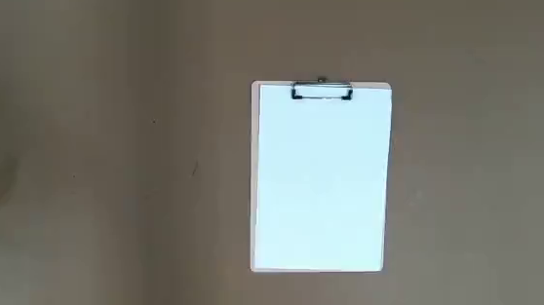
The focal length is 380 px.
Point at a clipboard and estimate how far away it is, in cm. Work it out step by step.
Position in the image: (320, 132)
Opposite edges: (319, 271), (321, 78)
Apparent size = √((321 - 319)² + (271 - 78)²) = 193 px
Physical size ≈ 31.4 cm
Depth = focal length × physical size / apparent size = 380 × 31.4 / 193 = 61.8 cm
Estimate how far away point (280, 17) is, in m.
0.587
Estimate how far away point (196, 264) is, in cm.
62.1
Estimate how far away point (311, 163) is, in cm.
60.8
